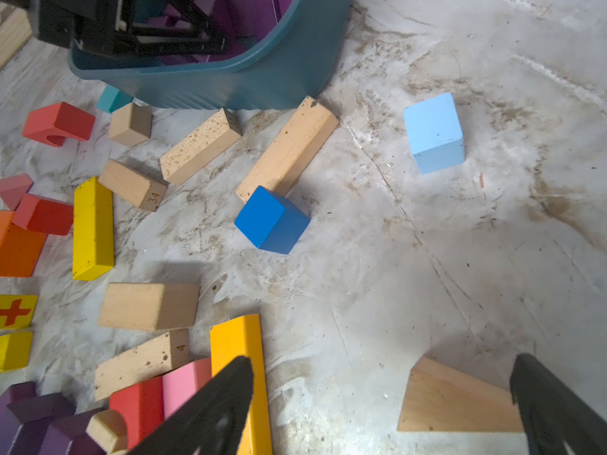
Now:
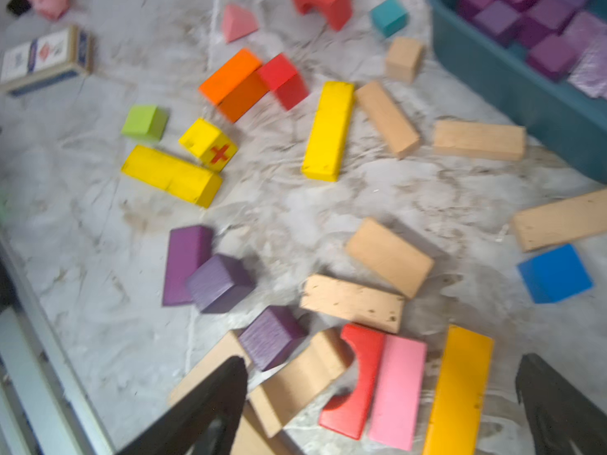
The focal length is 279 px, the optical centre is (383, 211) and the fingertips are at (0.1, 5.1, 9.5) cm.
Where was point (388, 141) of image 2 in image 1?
[134, 203]
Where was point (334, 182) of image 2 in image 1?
[113, 268]
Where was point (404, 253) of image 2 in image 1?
[139, 294]
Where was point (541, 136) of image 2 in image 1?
[247, 105]
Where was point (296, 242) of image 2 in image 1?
[97, 343]
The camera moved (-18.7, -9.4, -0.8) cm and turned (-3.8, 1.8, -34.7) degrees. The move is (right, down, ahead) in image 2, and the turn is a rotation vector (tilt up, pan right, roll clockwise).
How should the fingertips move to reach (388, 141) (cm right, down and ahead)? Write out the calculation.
Match in image 1: (134, 203)
Lens distortion: small
Without the rotation = (134, 203) rotated by (3.8, -1.8, 34.7) degrees = (170, 35)
Disparity in x = 170 - 388 = -218 px
Pixels from centre = 170 - 383 = -213 px
Depth = (focal length * move right - pixels from centre * move ahead) / disparity = (279 * (-18.7) - (-213) * (-0.8)) / (-218) = (-5217.3 - 170.4) / (-218) = -5387.7 / (-218) = 24.7 cm
Right of the camera ≈ 0.4 cm
Down from the camera ≈ -5.8 cm
Offset = (right, down, depth) - fingertips = (0.4, -5.8, 24.7) - (0.1, 5.1, 9.5) = (0.3, -10.9, 15.2) cm
If I closed now, would that point be between the fingertips? no
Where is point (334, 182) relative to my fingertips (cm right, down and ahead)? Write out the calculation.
Match in image 1: (113, 268)
Lens distortion: small
Without the rotation = (113, 268) rotated by (3.8, -1.8, 34.7) degrees = (115, 79)
Disparity in x = 115 - 334 = -219 px
Pixels from centre = 115 - 383 = -268 px
Depth = (focal length * move right - pixels from centre * move ahead) / disparity = (279 * (-18.7) - (-268) * (-0.8)) / (-219) = (-5217.3 - 214.4) / (-219) = -5431.7 / (-219) = 24.8 cm
Right of the camera ≈ -4.4 cm
Down from the camera ≈ -2.4 cm
Offset = (right, down, depth) - fingertips = (-4.4, -2.4, 24.8) - (0.1, 5.1, 9.5) = (-4.5, -7.5, 15.3) cm
If I closed now, would that point be between the fingertips? no
